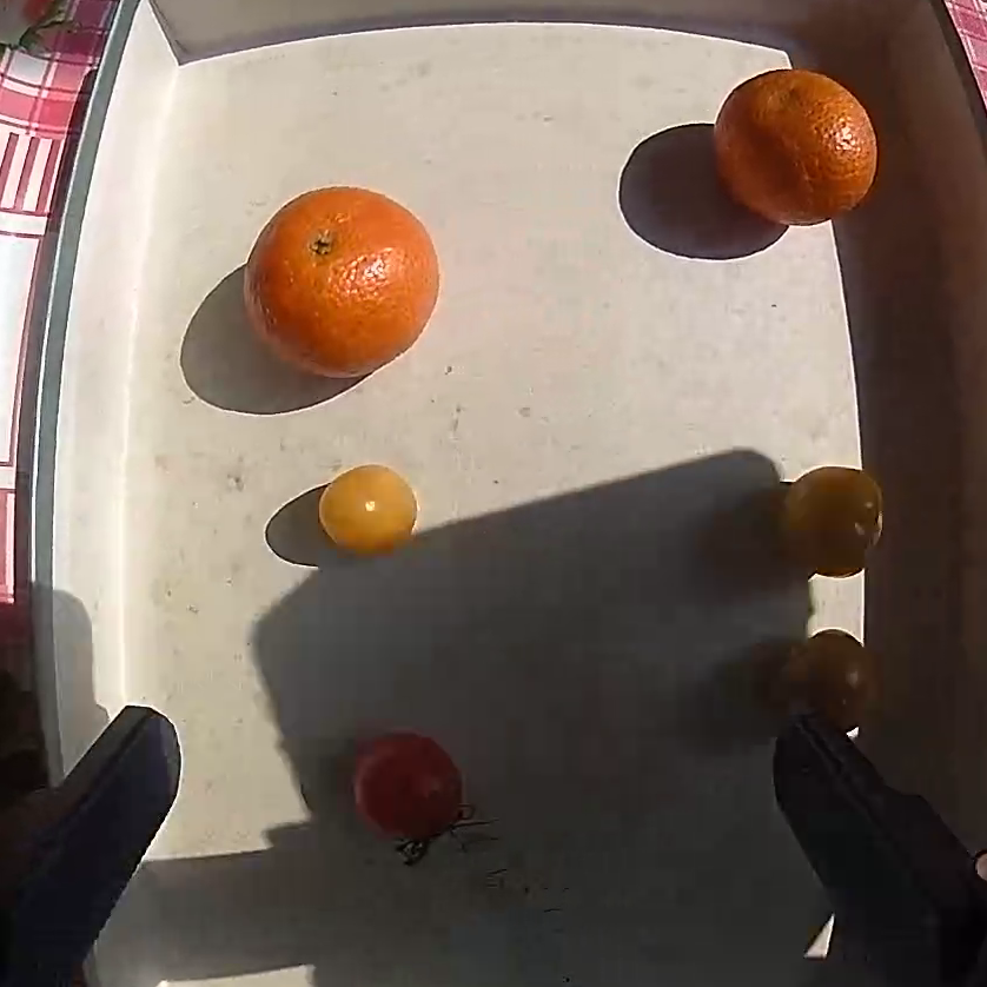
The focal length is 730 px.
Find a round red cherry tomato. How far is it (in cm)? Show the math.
Pixel: (406, 782)
Edges: (353, 787), (462, 787)
Size in pixels = 462 − 353 = 109 px
Physical size ≈ 2.2 cm
Depth = focal length × physical size ÷ size in pixels = 730 × 2.2 ÷ 109 = 14.7 cm
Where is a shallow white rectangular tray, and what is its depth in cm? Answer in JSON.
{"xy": [596, 979], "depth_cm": 14.9}
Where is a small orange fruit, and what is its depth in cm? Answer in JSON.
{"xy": [793, 139], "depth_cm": 12.7}
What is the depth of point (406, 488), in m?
0.15
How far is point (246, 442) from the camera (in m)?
0.16
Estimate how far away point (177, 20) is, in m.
0.16
